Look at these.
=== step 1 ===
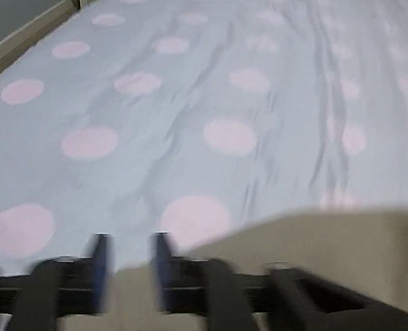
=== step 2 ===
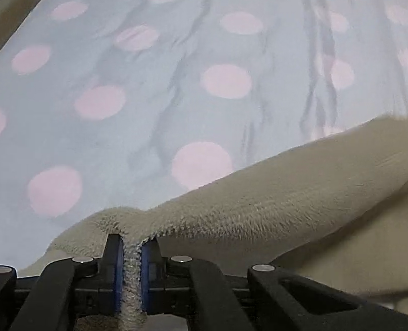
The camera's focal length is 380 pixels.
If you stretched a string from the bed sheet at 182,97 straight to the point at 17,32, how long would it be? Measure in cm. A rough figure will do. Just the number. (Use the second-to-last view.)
134
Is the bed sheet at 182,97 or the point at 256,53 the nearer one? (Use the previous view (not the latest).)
bed sheet at 182,97
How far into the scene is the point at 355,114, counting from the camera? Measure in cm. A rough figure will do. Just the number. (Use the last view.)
51
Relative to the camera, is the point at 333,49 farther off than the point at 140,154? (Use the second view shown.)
Yes.
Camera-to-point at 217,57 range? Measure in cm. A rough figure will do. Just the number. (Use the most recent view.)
57
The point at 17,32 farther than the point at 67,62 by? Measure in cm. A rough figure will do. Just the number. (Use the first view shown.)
89
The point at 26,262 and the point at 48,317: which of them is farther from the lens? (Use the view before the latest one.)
point at 26,262
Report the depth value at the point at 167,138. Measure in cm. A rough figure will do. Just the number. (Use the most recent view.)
48
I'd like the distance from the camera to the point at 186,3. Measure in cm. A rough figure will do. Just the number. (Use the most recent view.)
65
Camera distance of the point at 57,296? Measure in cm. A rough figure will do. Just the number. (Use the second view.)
8
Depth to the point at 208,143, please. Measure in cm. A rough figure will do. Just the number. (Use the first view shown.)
48
